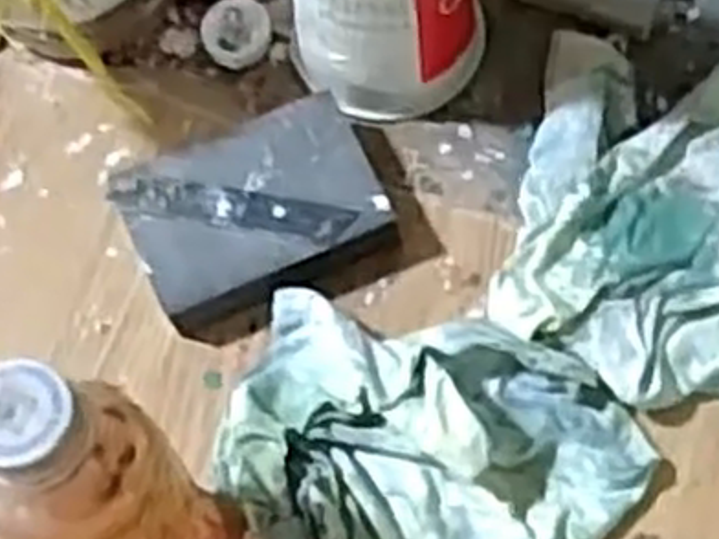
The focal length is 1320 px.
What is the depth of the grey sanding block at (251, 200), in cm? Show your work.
Edges: (141, 262), (369, 156)
Actual size ≈ 10.0 cm
Size in pixels = sqrt((369 - 141)^2 + (262 - 156)^2) = 251 px
Distance = focal length * actual size / size in pixels = 1320 * 10.0 / 251 = 52.6 cm
